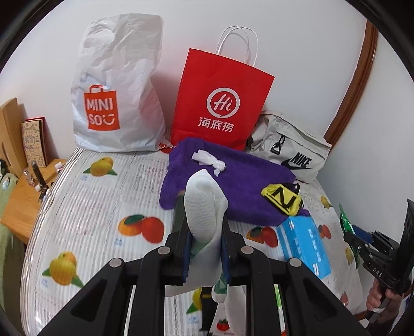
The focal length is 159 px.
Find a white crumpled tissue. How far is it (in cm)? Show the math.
Position in the image: (209, 160)
Edges: (194, 151), (222, 171)
Span in pixels = √((222 - 194)² + (171 - 151)²) = 34 px
Physical span ≈ 8.9 cm
Distance from the camera = focal length · physical span / span in pixels = 159 · 8.9 / 34 = 41.6 cm
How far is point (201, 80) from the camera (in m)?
0.317
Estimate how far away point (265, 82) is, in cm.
32.9
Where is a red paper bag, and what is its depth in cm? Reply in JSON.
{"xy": [222, 103], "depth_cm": 36.4}
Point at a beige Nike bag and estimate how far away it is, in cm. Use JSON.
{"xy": [292, 147], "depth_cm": 44.0}
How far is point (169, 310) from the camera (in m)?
0.169
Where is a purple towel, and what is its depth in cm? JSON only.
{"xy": [227, 181], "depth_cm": 39.5}
